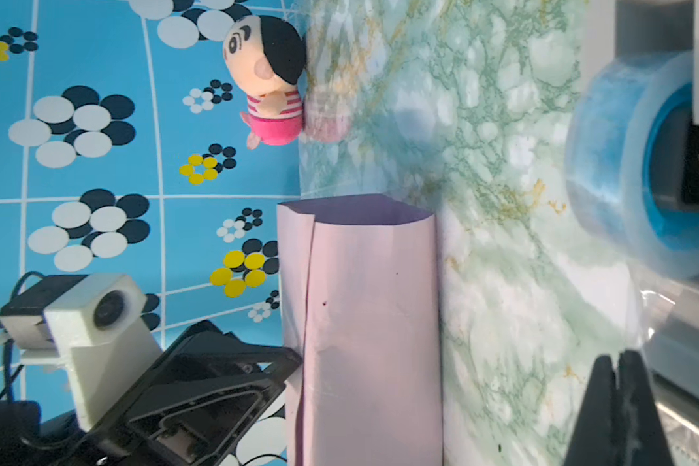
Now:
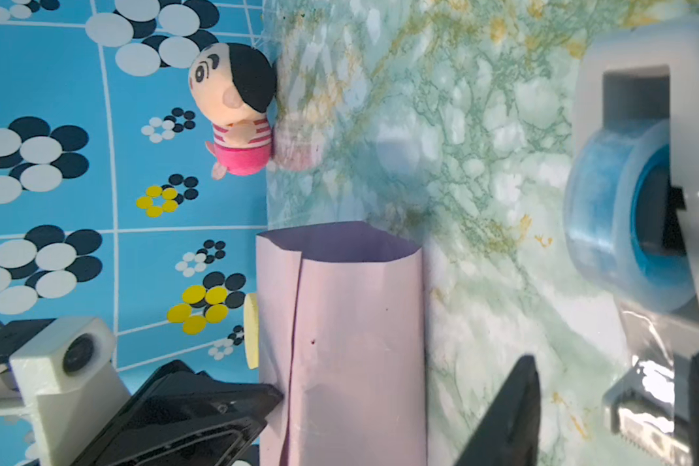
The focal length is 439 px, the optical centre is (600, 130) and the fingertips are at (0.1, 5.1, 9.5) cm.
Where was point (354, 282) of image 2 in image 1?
[363, 244]
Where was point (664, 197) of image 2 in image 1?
[684, 143]
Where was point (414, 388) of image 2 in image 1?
[428, 355]
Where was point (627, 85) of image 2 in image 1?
[645, 14]
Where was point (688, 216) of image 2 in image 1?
out of view
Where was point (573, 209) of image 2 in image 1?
[575, 159]
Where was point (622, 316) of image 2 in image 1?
[638, 286]
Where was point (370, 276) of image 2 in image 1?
[379, 239]
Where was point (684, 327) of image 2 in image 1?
out of view
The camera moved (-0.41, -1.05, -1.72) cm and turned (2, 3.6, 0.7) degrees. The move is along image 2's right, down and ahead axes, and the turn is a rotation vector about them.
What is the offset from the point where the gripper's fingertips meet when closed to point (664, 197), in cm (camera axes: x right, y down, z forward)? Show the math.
Same point in image 1: (684, 143)
Lens distortion: small, but non-square pixels can throw off triangulation
Estimated depth: about 10.6 cm
Right of the camera = (x - centre x) * depth / focal length = (664 - 600) * 10.6 / 439 = 1.5 cm
Down from the camera = (y - centre y) * depth / focal length = (197 - 130) * 10.6 / 439 = 1.6 cm
Offset = (right, down, depth) - fingertips = (1.5, 1.6, 10.6) - (0.1, 5.1, 9.5) = (1.4, -3.5, 1.1) cm
Between the fingers? no
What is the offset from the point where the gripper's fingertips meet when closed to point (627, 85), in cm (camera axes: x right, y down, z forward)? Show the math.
Same point in image 1: (645, 14)
Lens distortion: small
Corrected for the turn = (645, 14) rotated by (-2, -3.6, -0.7) degrees = (616, 30)
Parallax in y = 30 - 85 = -55 px
Pixels from centre = 30 - 130 = -100 px
Depth = (focal length * move down - pixels from centre * move ahead) / parallax = (439 * (-1.05) - (-100) * (-1.72)) / (-55) = (-460.95 - 172) / (-55) = -632.95 / (-55) = 11.5 cm
Right of the camera = (x - centre x) * depth / focal length = (627 - 600) * 11.5 / 439 = 0.7 cm
Down from the camera = (y - centre y) * depth / focal length = (85 - 130) * 11.5 / 439 = -1.2 cm
Offset = (right, down, depth) - fingertips = (0.7, -1.2, 11.5) - (0.1, 5.1, 9.5) = (0.6, -6.3, 2.0) cm
Between the fingers? no
